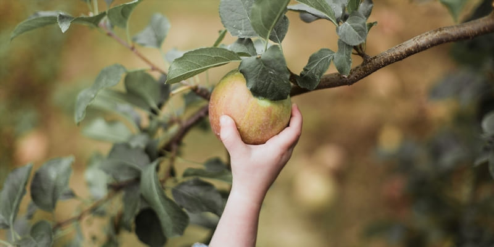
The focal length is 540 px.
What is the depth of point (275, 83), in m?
0.425
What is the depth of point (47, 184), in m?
0.578
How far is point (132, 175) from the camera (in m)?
0.585
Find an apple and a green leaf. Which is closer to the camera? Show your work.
Apple: at (247, 110), depth ≈ 45.2 cm
Green leaf: at (162, 203), depth ≈ 50.0 cm
Compare the depths: 45.2 < 50.0
Closer: apple
